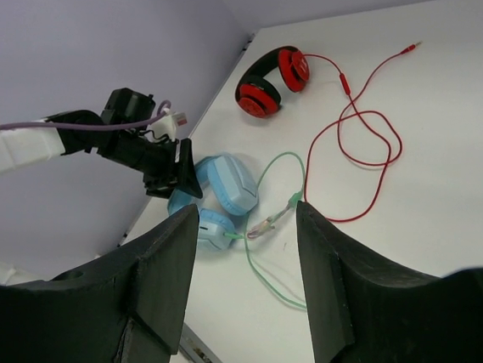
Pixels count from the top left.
Q: does the gripper need to shift right to line up with the light blue over-ear headphones at (232, 181)
Options: No | Yes
A: No
Q: How far in front of the tool tip does the light blue over-ear headphones at (232, 181) sit along the approach axis, ignoring sideways offset?
Options: 53.9 cm | 12.8 cm | 26.2 cm | 110.8 cm
A: 26.2 cm
